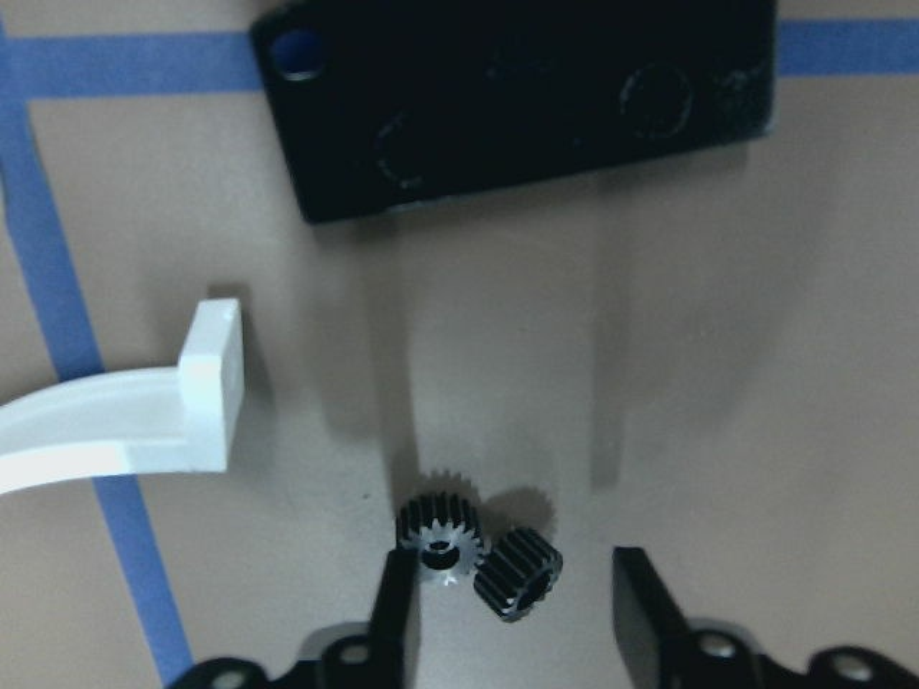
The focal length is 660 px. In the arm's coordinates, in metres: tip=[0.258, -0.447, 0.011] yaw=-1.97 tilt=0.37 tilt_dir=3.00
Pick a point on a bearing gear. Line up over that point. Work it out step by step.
Bearing gear: at (441, 527)
Going straight down, the gripper lands at: (509, 560)
Offset right in the image ~ -0.017 m
Offset up in the image ~ 0.012 m
Image right, in the arm's axes = (cos(yaw), sin(yaw)) = (cos(-1.97), sin(-1.97)) = (-0.389, -0.921)
Image up, in the arm's axes = (-sin(yaw), cos(yaw)) = (0.921, -0.389)
Move = offset right * image right + offset up * image up = -0.017 * (-0.389, -0.921) + 0.012 * (0.921, -0.389) = (0.018, 0.011) m
Goal = tip + move = (0.258, -0.447) + (0.018, 0.011) = (0.276, -0.436) m
Distance to move = sqrt(0.018**2 + 0.011**2) = 0.021 m
Lined up already (within 0.02 m)? 0.021 >= 0.02, so no
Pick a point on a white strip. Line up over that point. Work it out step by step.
White strip: at (160, 416)
Going straight down, the gripper lands at: (509, 560)
Offset right in the image ~ -0.071 m
Offset up in the image ~ 0.053 m
Image right, in the arm's axes = (cos(yaw), sin(yaw)) = (cos(-1.97), sin(-1.97)) = (-0.389, -0.921)
Image up, in the arm's axes = (-sin(yaw), cos(yaw)) = (0.921, -0.389)
Move = offset right * image right + offset up * image up = -0.071 * (-0.389, -0.921) + 0.053 * (0.921, -0.389) = (0.076, 0.045) m
Goal = tip + move = (0.258, -0.447) + (0.076, 0.045) = (0.334, -0.402) m
Distance to move = sqrt(0.076**2 + 0.045**2) = 0.088 m
Lined up already (within 0.02 m)? 0.088 >= 0.02, so no
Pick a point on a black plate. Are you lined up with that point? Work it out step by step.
Black plate: at (517, 101)
Going straight down, the gripper lands at: (509, 560)
Offset right in the image ~ -0.002 m
Offset up in the image ~ 0.110 m
Image right, in the arm's axes = (cos(yaw), sin(yaw)) = (cos(-1.97), sin(-1.97)) = (-0.389, -0.921)
Image up, in the arm's axes = (-sin(yaw), cos(yaw)) = (0.921, -0.389)
Move = offset right * image right + offset up * image up = -0.002 * (-0.389, -0.921) + 0.110 * (0.921, -0.389) = (0.102, -0.041) m
Goal = tip + move = (0.258, -0.447) + (0.102, -0.041) = (0.360, -0.488) m
Distance to move = sqrt(0.102**2 + (-0.041)**2) = 0.110 m
Lined up (within 0.02 m)? 0.110 >= 0.02, so no
